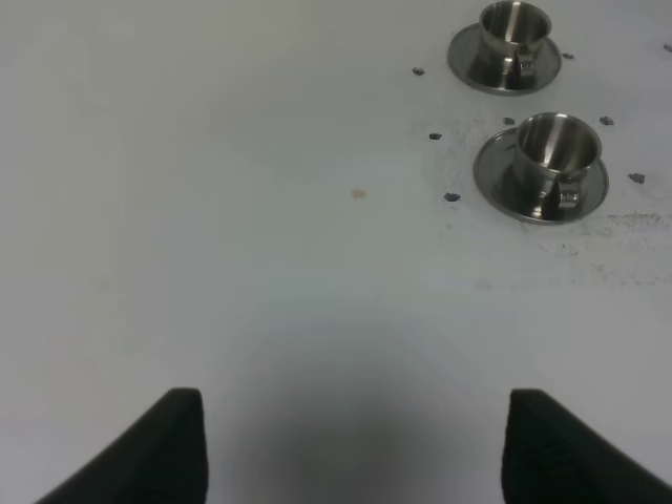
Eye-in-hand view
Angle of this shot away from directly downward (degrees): 35 deg
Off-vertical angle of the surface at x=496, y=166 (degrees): 64 deg
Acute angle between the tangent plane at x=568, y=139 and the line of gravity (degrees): 39 deg
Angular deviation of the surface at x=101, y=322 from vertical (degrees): 90 deg
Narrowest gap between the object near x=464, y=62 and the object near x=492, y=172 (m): 0.050 m
